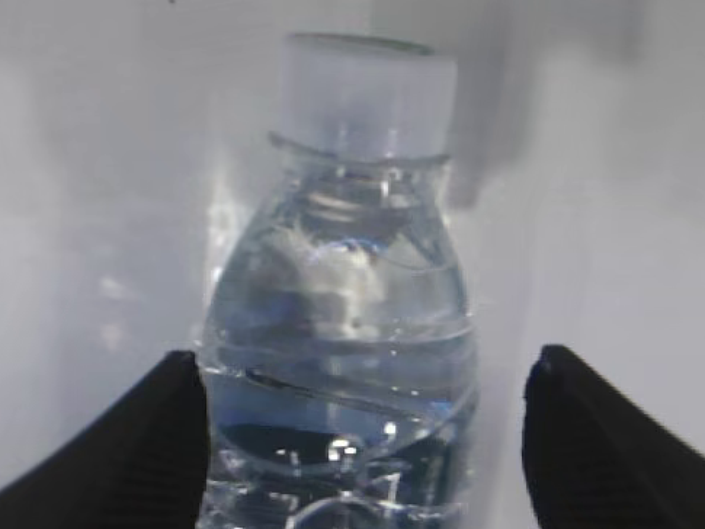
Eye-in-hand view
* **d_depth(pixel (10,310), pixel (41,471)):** 9.5cm
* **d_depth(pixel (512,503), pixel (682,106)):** 4.5cm
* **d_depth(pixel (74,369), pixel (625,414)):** 9.2cm
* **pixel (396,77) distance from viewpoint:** 15.2cm
